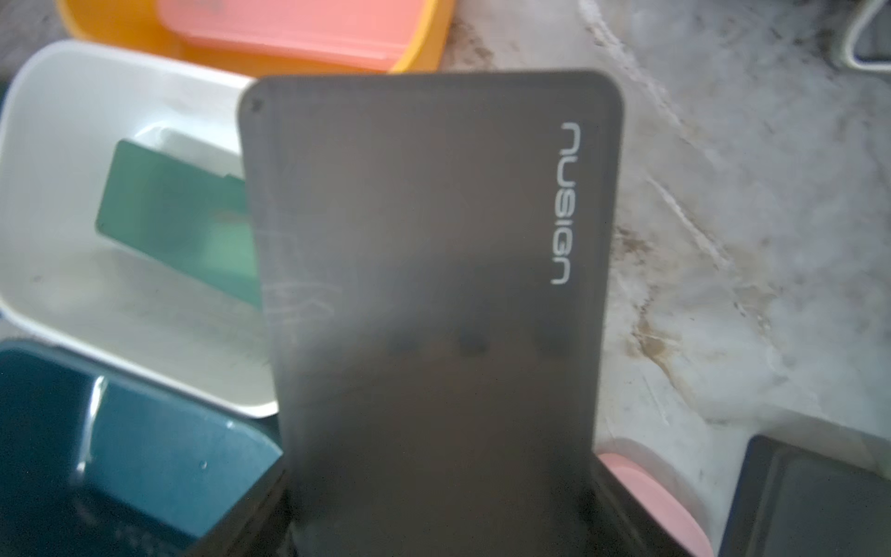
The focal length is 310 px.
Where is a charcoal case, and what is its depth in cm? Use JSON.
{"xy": [423, 270], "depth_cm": 6.1}
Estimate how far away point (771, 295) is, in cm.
18.6
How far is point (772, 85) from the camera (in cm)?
18.9
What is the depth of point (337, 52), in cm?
21.1
